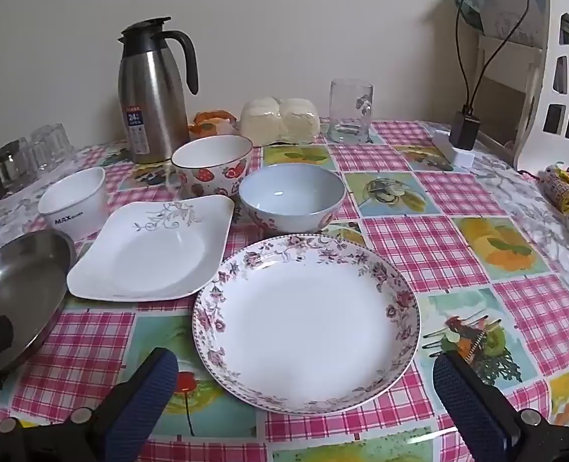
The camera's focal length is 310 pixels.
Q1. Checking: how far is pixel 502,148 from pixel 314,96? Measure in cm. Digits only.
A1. 47.3

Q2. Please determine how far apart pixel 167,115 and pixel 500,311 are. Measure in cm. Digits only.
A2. 58.6

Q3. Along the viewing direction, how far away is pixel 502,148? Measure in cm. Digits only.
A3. 58.4

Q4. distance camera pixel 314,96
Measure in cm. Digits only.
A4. 70.1

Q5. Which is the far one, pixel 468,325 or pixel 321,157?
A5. pixel 321,157

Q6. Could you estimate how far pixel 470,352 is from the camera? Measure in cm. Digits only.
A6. 21.4

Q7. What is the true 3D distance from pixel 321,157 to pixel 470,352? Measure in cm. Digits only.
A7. 38.6

